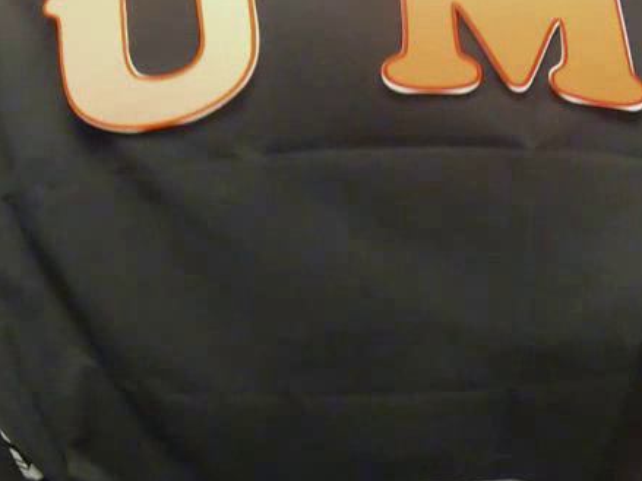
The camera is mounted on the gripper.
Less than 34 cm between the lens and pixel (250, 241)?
no
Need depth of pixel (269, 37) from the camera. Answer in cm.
57.2 cm
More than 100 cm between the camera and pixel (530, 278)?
no
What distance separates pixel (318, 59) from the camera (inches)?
22.7 in
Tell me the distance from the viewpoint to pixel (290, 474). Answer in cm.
75.5 cm
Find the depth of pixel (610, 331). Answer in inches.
24.9 in
